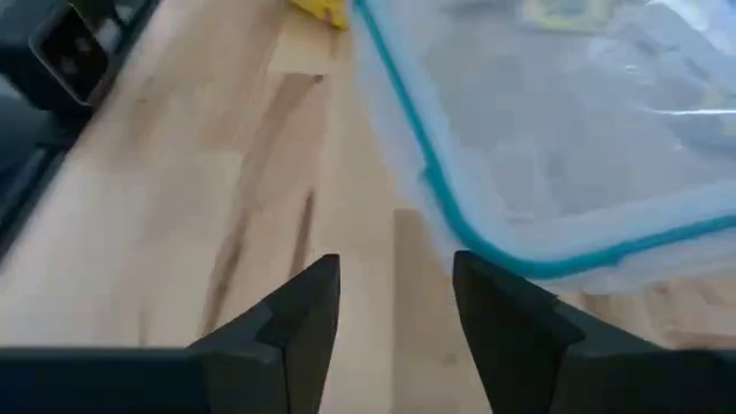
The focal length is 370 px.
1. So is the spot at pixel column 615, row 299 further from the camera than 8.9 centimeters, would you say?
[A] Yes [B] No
[A]
